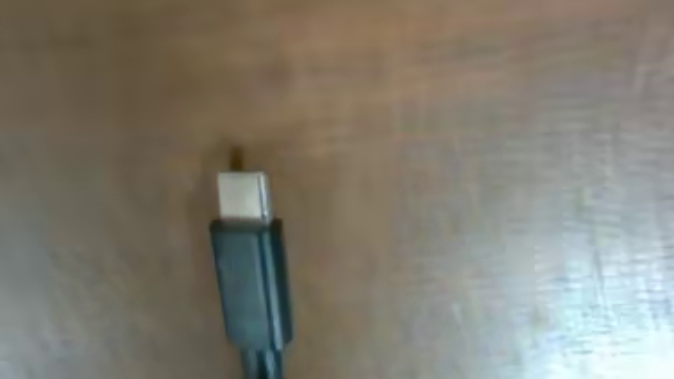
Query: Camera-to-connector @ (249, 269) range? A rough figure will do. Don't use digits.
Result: Eight centimetres
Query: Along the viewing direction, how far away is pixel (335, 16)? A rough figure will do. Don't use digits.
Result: Eight centimetres
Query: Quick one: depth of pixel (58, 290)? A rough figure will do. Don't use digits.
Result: Nine centimetres
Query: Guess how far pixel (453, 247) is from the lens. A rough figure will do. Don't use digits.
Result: Nine centimetres
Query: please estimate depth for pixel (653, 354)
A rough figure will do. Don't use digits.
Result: Ten centimetres
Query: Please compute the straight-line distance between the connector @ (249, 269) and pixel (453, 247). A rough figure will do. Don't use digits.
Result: Three centimetres
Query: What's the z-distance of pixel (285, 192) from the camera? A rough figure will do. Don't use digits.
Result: Nine centimetres
